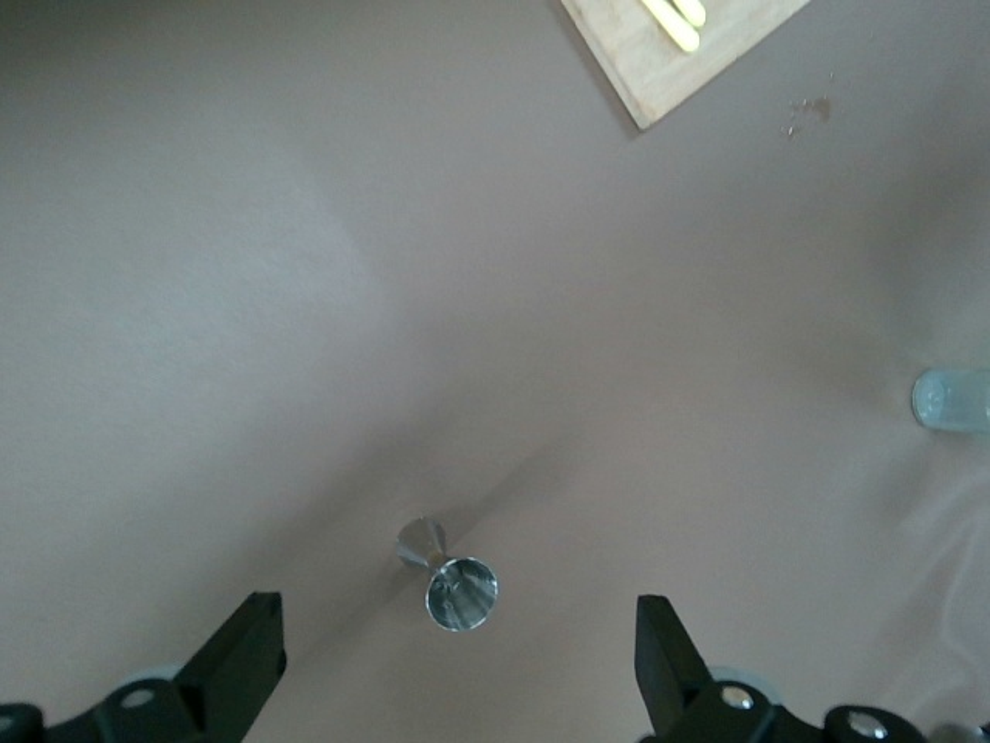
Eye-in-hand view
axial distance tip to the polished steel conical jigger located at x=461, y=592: 22cm
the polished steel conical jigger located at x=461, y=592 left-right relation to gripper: Left
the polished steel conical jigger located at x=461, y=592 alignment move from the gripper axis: Left by 1cm / down by 10cm
